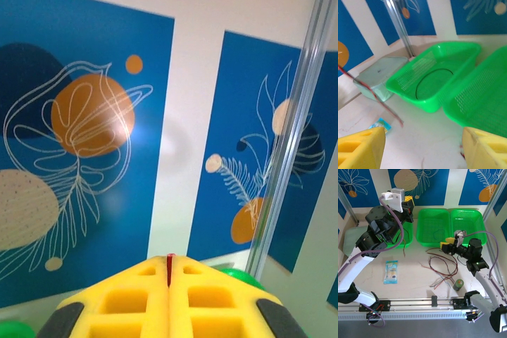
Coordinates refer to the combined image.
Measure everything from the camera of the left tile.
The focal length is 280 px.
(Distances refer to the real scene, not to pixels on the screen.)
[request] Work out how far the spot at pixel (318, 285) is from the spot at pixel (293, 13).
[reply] It's about 706 mm.
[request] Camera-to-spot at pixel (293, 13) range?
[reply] Close to 667 mm.
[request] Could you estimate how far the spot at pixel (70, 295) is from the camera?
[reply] Approximately 649 mm.
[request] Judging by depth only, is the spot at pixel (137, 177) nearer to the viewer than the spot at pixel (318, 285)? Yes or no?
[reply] yes
